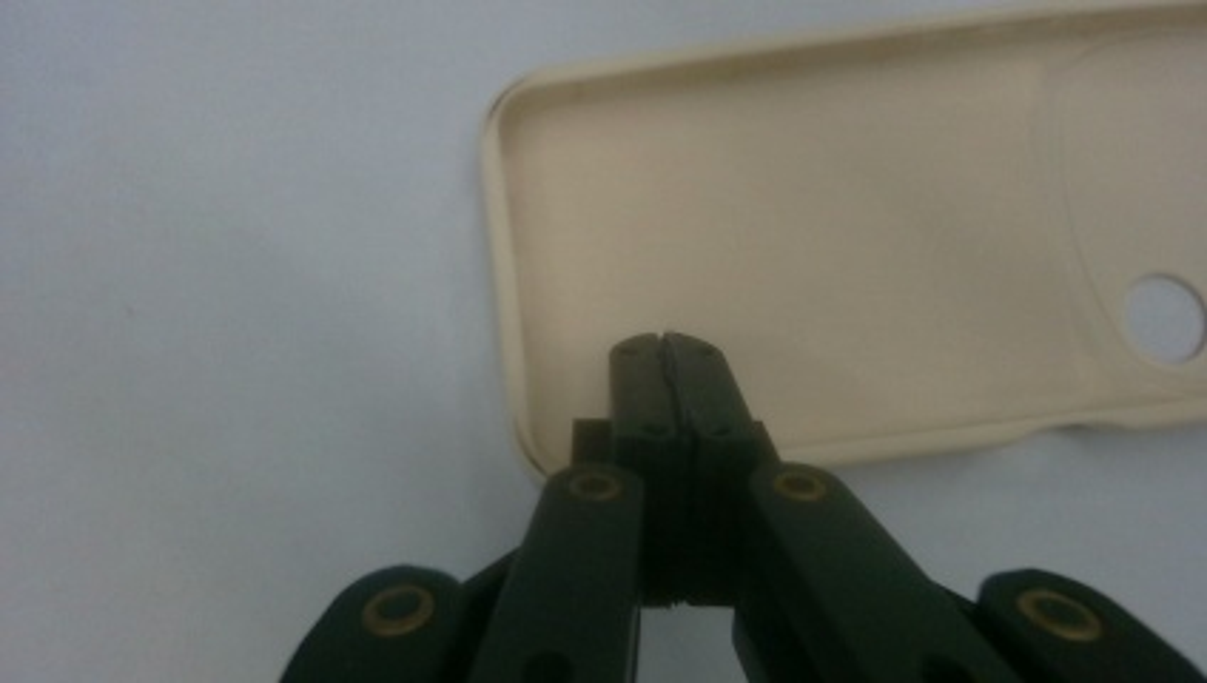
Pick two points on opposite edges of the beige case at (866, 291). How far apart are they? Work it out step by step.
Actual span ≈ 6.7 cm
Edge pixels: (838, 39), (886, 458)
Span in the image = √((886 − 838)² + (458 − 39)²) = 422 px
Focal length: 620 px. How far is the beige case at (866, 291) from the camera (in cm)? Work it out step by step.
Distance from the camera = focal length × actual span ÷ span in the image = 620 × 6.7 ÷ 422 = 9.8 cm
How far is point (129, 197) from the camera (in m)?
0.13
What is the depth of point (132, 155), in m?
0.13
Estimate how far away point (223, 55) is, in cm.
13.2
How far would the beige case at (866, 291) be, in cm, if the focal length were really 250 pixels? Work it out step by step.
Distance from the camera = focal length × actual span ÷ span in the image = 250 × 6.7 ÷ 422 = 4.0 cm
